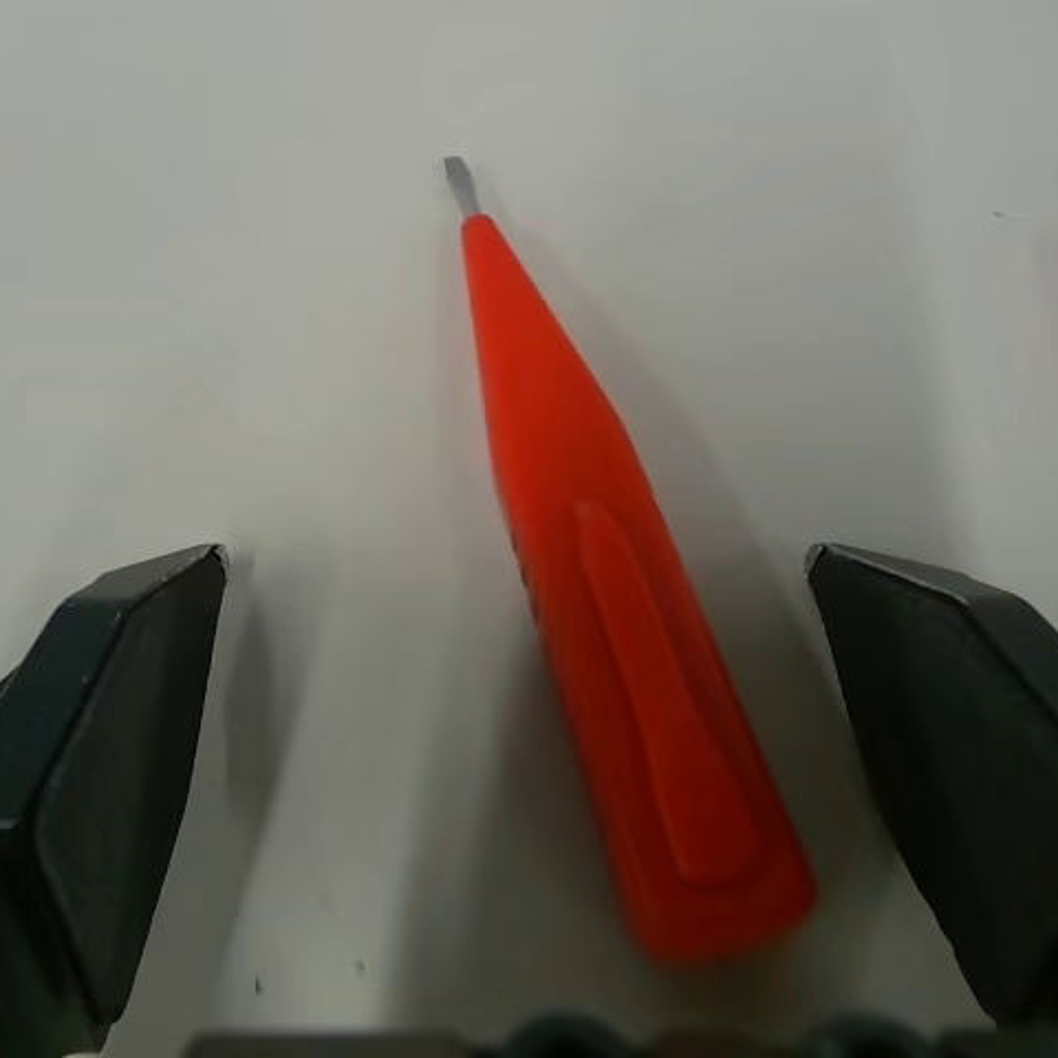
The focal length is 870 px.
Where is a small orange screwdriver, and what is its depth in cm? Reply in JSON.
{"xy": [616, 607], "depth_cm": 8.7}
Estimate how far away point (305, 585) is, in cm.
10.1
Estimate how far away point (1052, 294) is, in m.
0.112
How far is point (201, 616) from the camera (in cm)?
9.2
